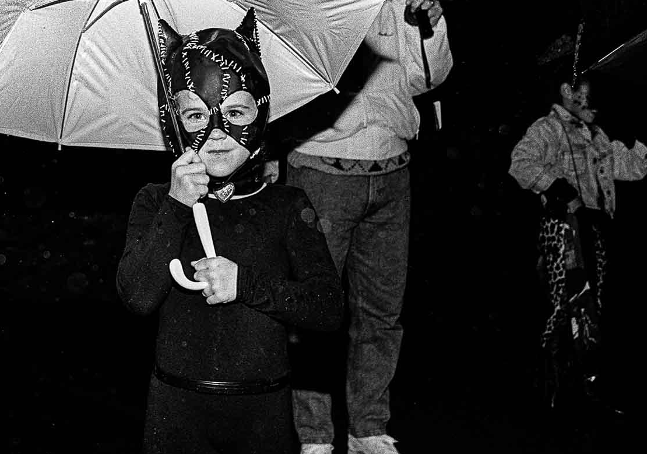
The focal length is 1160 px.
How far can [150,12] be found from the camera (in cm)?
338

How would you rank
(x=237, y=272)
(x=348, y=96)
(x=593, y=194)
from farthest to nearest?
(x=593, y=194) → (x=348, y=96) → (x=237, y=272)

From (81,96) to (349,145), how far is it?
173 centimetres

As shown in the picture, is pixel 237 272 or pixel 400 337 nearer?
pixel 237 272

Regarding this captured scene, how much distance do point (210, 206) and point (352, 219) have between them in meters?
1.79

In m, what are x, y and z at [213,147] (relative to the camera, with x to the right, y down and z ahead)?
(-0.31, -0.22, 3.21)

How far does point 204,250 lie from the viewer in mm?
3190

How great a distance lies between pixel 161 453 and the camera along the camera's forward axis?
325 centimetres

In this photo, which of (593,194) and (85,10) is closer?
(85,10)

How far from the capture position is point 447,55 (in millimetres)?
5121

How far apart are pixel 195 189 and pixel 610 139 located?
4115mm

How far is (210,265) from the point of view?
309cm

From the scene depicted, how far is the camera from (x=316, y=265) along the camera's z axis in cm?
339

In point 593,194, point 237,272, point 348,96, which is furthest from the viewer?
point 593,194

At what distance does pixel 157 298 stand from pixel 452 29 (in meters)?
6.60

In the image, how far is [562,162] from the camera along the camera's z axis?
6.35 metres

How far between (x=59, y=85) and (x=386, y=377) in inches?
93.9

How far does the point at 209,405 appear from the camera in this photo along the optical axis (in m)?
3.24

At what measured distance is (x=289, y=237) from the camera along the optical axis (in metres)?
3.41

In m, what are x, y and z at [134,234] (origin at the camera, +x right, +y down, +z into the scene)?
(-0.55, 0.02, 3.33)

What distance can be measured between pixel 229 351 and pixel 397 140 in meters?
2.14

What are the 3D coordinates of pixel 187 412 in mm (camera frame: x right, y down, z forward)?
(-380, 520, 3242)
